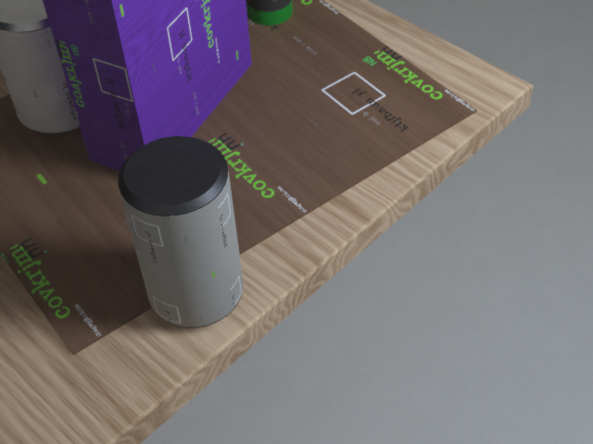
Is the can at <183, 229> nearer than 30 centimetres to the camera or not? no
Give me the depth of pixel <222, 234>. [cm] 55.2 centimetres
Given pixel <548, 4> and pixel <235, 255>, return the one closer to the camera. pixel <235, 255>
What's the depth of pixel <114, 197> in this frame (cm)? 69.0 centimetres
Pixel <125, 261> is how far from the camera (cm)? 64.8 centimetres
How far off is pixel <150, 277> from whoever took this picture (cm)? 57.4 centimetres
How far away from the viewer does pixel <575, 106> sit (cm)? 171.4 centimetres
